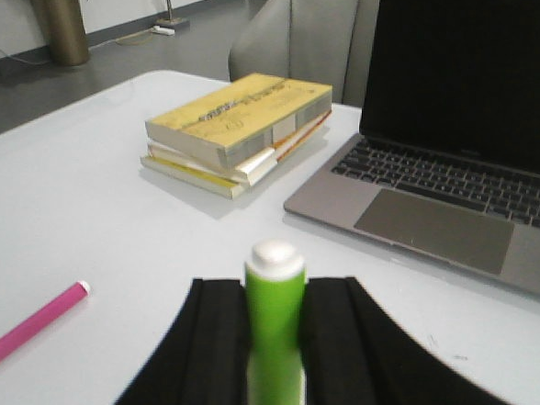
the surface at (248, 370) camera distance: 12 cm
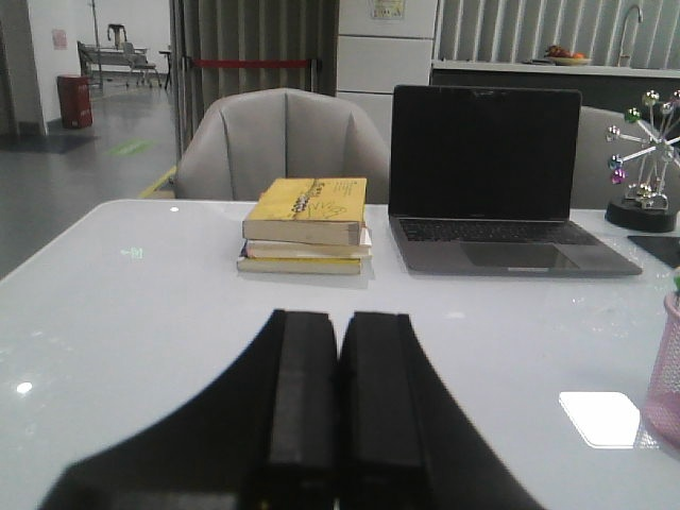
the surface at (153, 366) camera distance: 46 cm
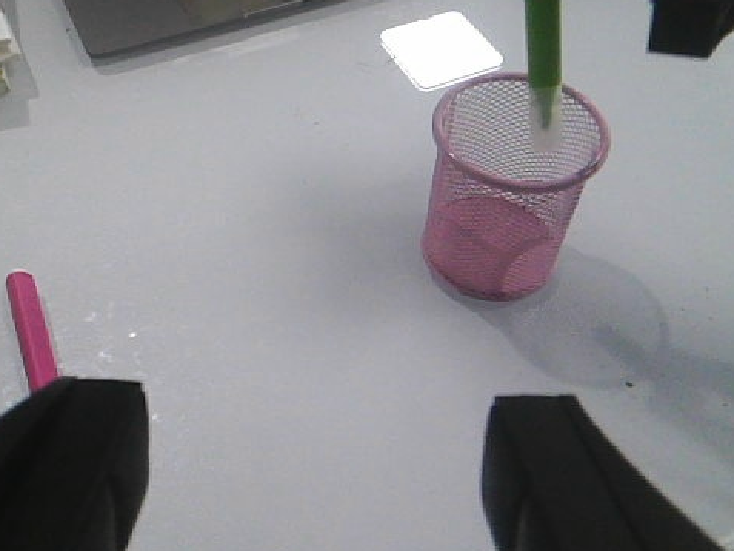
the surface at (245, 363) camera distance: 41 cm
